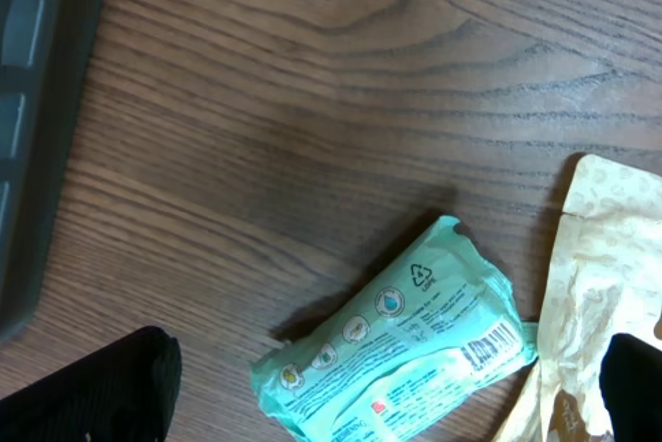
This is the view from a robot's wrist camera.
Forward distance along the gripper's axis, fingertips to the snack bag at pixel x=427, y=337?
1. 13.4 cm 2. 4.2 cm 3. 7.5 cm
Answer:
3
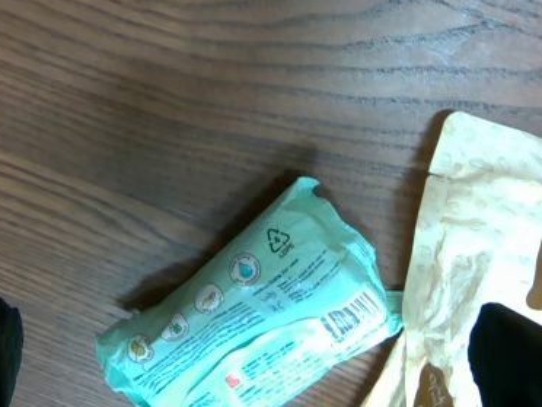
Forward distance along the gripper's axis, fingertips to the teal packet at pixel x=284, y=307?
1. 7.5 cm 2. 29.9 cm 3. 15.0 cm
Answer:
1
